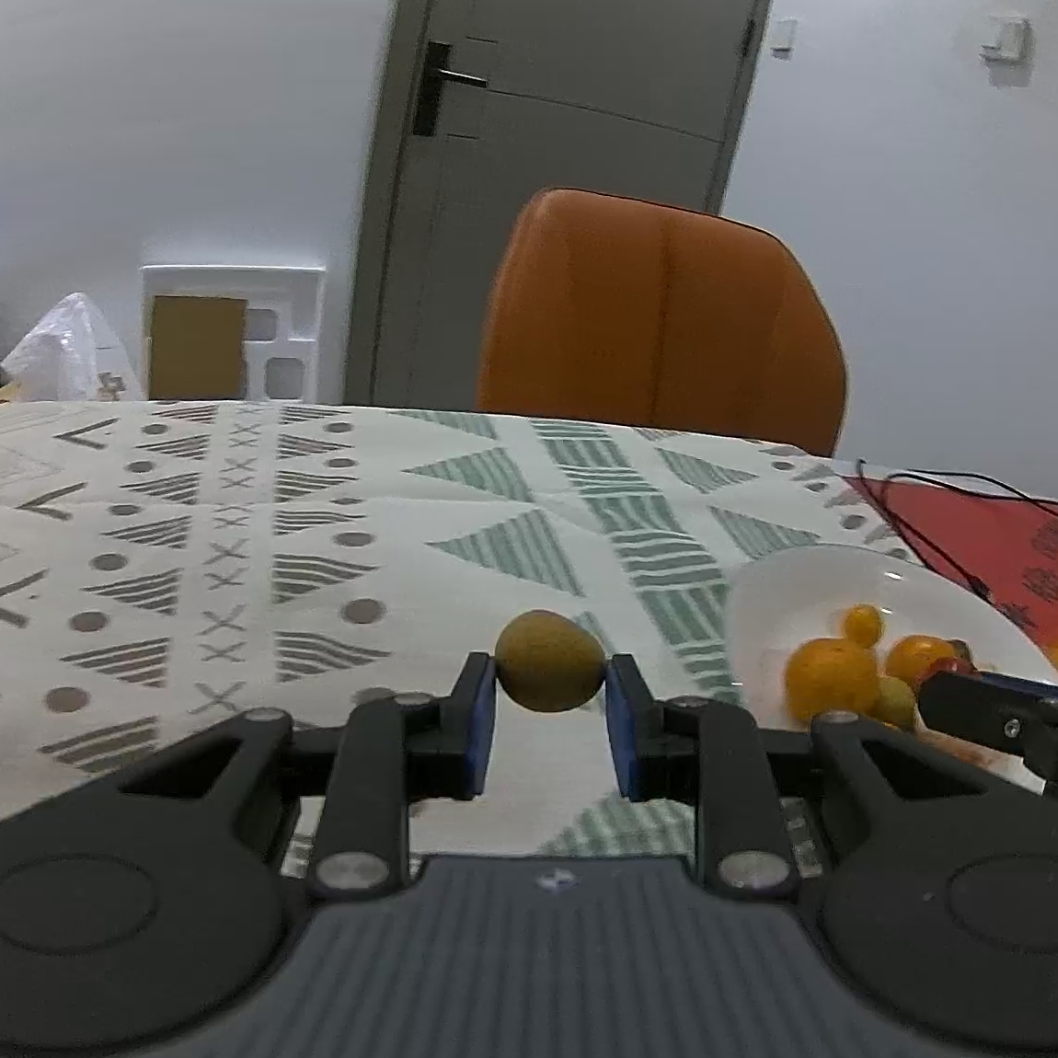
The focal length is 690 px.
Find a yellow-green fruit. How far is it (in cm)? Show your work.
Position in the image: (548, 660)
Opposite edges: (521, 705), (572, 623)
Size in pixels = √((572 − 521)² + (705 − 623)²) = 97 px
Physical size ≈ 2.0 cm
Depth = focal length × physical size ÷ size in pixels = 690 × 2.0 ÷ 97 = 14.2 cm
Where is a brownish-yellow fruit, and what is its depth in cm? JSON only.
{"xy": [829, 672], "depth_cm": 26.3}
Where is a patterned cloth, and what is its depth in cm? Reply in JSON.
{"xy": [57, 590], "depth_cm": 25.1}
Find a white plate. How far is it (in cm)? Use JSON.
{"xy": [788, 598], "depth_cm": 31.5}
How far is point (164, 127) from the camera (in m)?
1.204
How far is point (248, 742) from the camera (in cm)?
8.3
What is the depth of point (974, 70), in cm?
79.9
